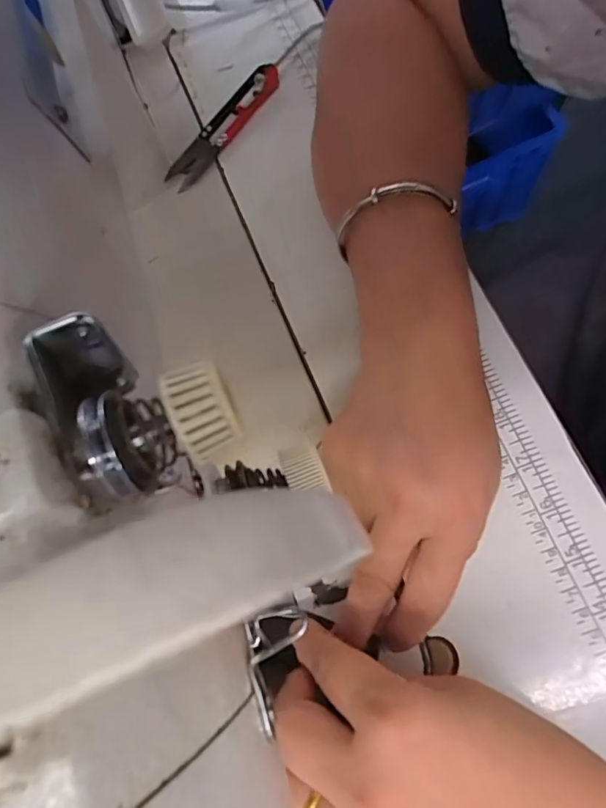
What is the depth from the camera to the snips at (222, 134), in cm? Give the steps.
Edge pixels: (272, 63), (168, 181)
Physical size across the line of sight ≈ 10.9 cm
Size in the image = √((272 − 168)² + (181 − 63)²) = 157 px
Focal length ≈ 520 px
Depth = focal length × physical size ÷ size in the image = 520 × 10.9 ÷ 157 = 36.1 cm
